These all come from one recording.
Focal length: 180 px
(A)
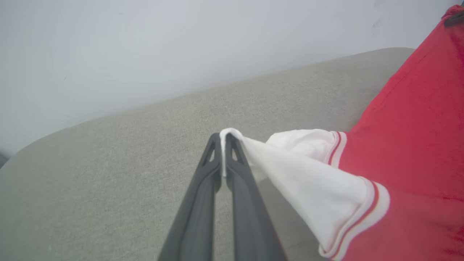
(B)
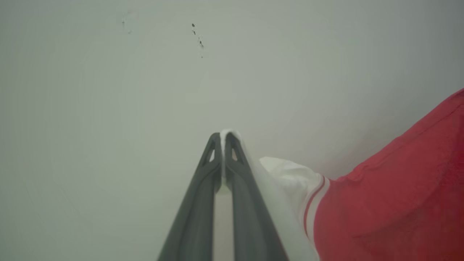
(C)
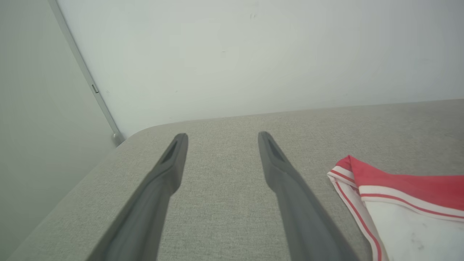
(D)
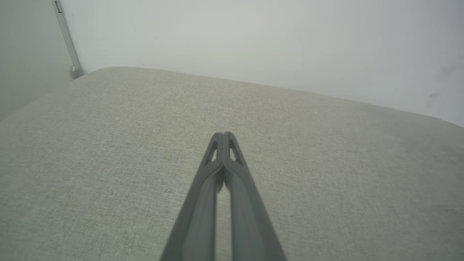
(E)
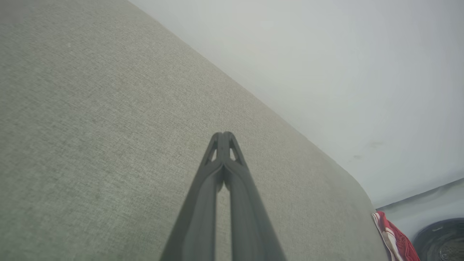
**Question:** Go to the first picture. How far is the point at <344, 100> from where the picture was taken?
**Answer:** 0.322 m

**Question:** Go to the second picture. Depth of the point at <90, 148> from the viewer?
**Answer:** 0.249 m

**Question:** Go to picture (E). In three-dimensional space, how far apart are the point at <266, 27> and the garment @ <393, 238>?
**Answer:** 0.697 m

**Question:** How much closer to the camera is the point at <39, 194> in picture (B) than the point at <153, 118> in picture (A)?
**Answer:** 0.111 m

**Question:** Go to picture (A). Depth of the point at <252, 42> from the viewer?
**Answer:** 0.555 m

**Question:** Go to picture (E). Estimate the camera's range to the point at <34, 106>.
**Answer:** 0.144 m

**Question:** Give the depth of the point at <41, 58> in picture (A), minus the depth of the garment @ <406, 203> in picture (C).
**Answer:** 0.243 m

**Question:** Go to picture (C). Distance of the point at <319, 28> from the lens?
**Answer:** 0.545 m

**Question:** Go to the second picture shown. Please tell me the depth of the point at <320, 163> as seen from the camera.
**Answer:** 0.314 m

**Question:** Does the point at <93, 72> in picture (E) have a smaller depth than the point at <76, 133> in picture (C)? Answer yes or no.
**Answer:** yes

